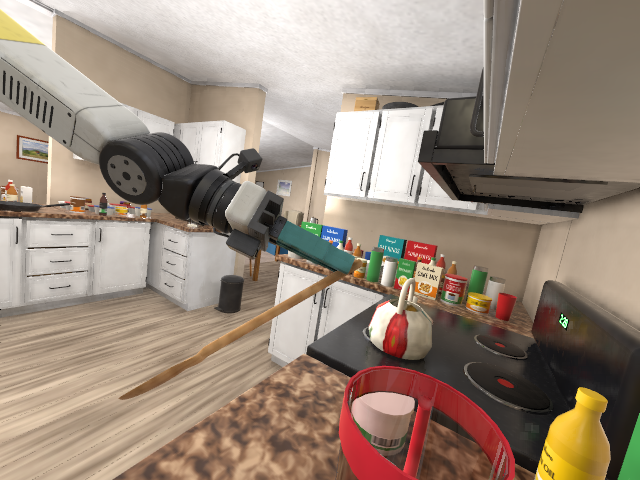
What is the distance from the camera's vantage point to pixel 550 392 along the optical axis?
68.7cm

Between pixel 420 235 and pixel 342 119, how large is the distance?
3.553 feet

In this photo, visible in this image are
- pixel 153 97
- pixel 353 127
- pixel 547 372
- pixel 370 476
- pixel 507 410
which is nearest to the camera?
pixel 370 476

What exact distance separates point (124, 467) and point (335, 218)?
79.90 inches

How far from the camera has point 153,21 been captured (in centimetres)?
212.1

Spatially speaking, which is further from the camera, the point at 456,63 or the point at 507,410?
the point at 456,63

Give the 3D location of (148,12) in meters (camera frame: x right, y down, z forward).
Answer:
(-1.309, -1.737, 1.994)

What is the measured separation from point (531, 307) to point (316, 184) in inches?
212.57

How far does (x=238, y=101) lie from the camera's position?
3.098 meters

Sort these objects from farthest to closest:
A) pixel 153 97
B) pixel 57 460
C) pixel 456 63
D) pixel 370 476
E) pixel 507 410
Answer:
pixel 153 97
pixel 456 63
pixel 57 460
pixel 507 410
pixel 370 476

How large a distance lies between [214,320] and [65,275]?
4.482 feet

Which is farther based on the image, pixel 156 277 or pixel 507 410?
pixel 156 277

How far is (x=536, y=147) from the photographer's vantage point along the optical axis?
0.330 meters

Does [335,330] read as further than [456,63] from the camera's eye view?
No

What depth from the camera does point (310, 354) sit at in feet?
2.373

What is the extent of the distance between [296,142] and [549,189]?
5.885 metres

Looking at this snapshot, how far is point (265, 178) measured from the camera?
924.1cm

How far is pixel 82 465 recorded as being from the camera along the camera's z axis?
115.9cm

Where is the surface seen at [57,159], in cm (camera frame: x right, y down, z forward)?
(-265.7, -81.5, 264.4)

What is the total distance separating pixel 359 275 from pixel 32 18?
160.34 inches

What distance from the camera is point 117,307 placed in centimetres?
261.1

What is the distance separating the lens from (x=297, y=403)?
526 mm

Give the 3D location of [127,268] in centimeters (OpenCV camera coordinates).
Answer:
(-205.4, 30.4, 278.7)
